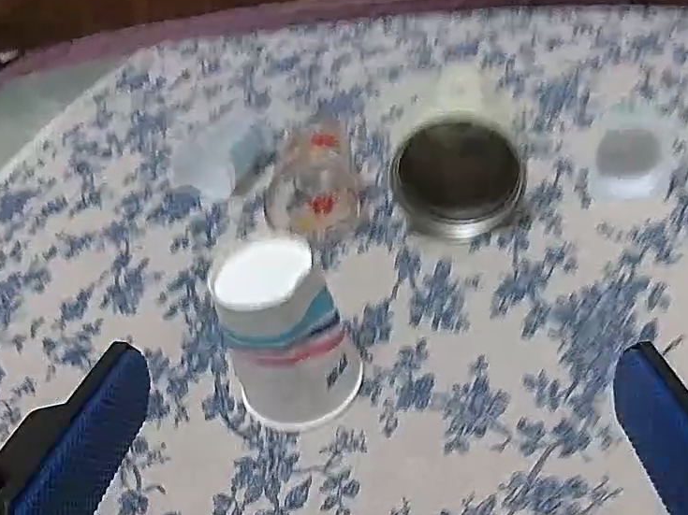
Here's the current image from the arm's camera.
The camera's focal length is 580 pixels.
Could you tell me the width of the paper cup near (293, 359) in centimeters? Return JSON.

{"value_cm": 5.9}

